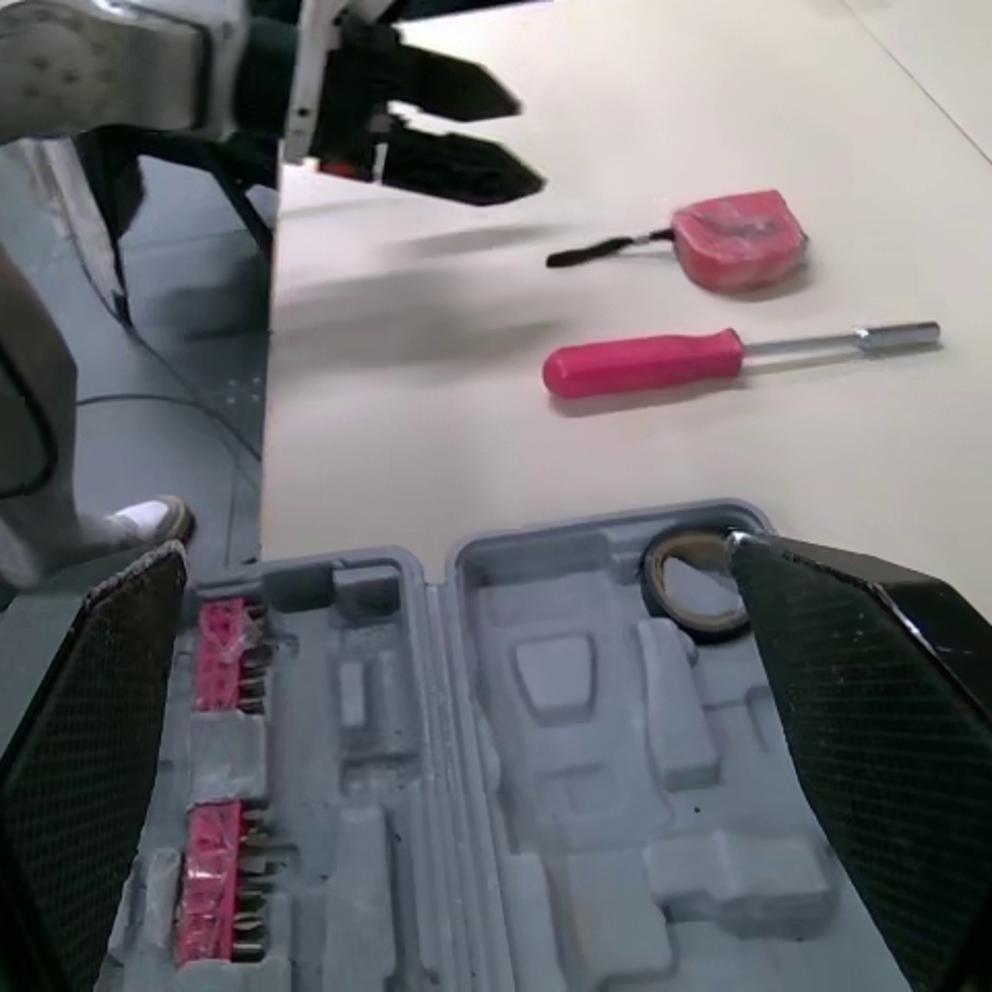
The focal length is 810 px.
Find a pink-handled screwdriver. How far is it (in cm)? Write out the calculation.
Position in the image: (670, 360)
Edges: (543, 375), (938, 331)
Apparent size = sqrt((938 - 543)**2 + (375 - 331)**2) = 397 px
Real size ~ 17.5 cm
Distance = focal length * real size / apparent size = 810 * 17.5 / 397 = 35.7 cm
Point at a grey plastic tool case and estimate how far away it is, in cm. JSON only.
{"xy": [528, 794], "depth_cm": 25.5}
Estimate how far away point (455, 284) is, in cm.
41.9
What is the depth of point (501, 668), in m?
0.283
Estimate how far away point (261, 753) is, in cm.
27.0
